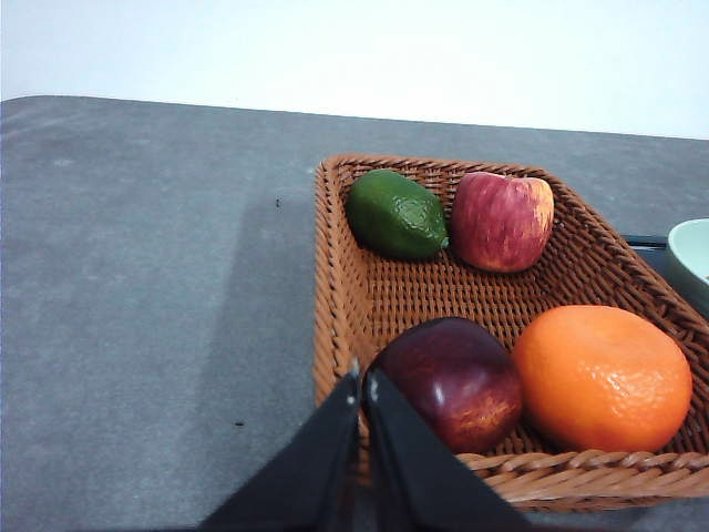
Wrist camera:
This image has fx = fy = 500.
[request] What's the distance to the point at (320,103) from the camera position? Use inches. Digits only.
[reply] 27.4
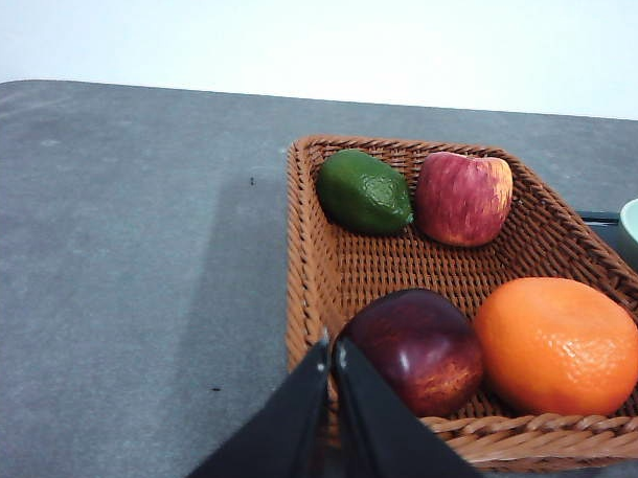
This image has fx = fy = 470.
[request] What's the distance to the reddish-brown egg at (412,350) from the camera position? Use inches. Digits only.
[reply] 7.8
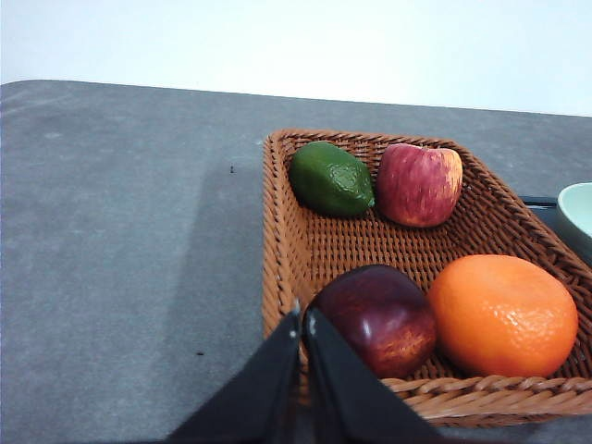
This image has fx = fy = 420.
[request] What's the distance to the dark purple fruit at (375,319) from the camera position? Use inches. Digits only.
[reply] 7.8
